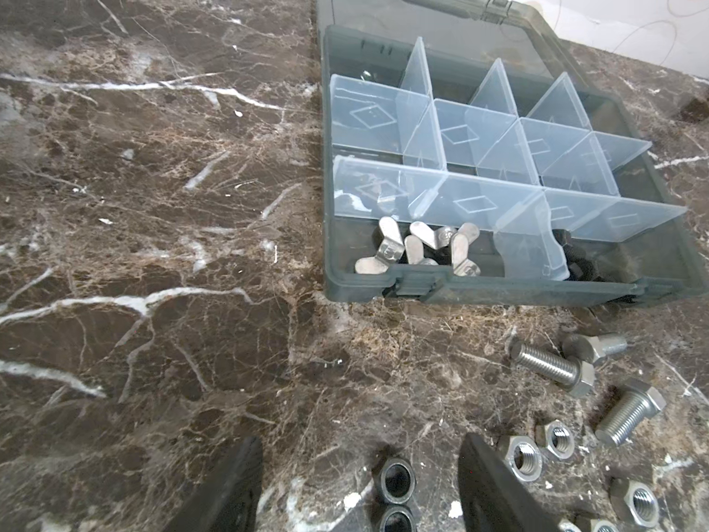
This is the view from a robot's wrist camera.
In a left-right mirrored copy of the photo, which side of the silver nut at 634,503 is the black nut at 394,476 on, left or right? right
Splitting the image with a vertical line between the silver nut at 634,503 and the black nut at 394,476, is the black nut at 394,476 in the right or left part? left
